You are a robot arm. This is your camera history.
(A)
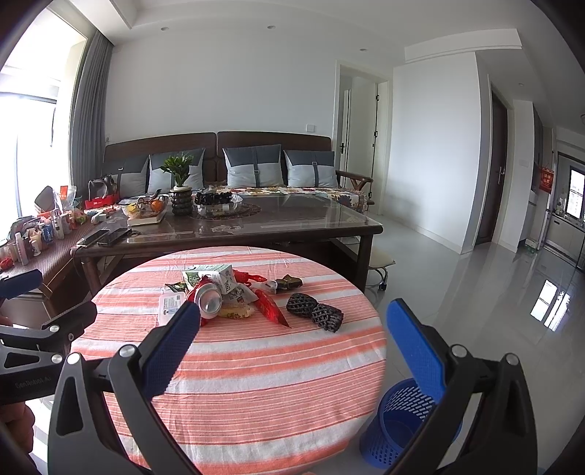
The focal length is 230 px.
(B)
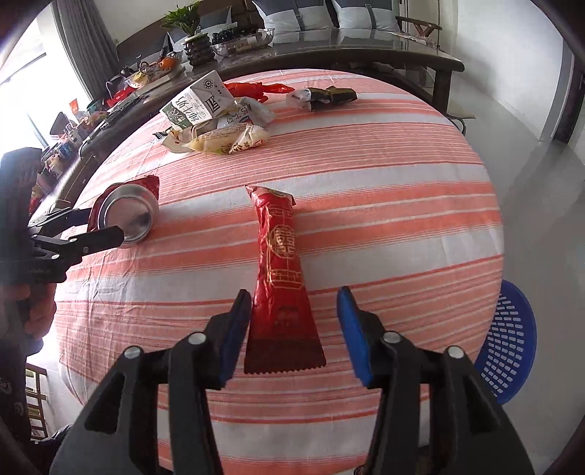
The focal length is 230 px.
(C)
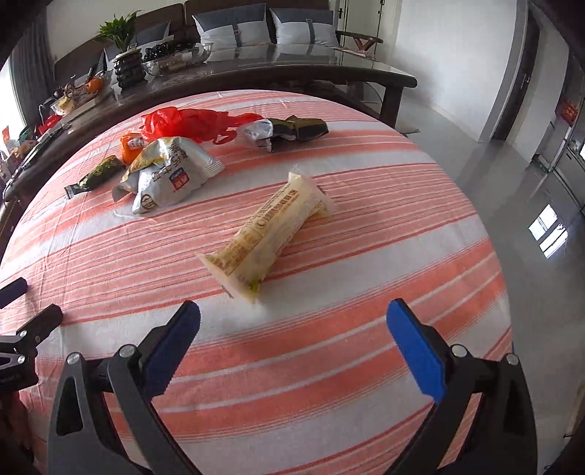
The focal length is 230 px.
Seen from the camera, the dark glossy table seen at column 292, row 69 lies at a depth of 396 mm.
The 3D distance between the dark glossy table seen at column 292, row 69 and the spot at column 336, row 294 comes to 496 mm.
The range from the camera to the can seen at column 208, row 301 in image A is 371 mm.
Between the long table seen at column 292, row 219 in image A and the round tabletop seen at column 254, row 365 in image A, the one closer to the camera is the round tabletop.
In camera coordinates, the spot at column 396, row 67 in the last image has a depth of 1897 mm.
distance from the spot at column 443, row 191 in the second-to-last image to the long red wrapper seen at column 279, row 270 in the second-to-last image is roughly 167 mm
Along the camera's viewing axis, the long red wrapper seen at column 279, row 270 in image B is 118 mm out.
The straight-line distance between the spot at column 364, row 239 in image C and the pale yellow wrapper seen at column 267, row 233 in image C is 71 mm.
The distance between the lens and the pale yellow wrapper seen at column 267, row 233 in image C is 125 mm.
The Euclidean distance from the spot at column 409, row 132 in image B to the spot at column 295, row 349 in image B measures 260 mm.
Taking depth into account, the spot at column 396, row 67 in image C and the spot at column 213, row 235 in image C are 3048 mm apart.
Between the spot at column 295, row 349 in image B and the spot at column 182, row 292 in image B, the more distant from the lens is the spot at column 182, row 292 in image B.
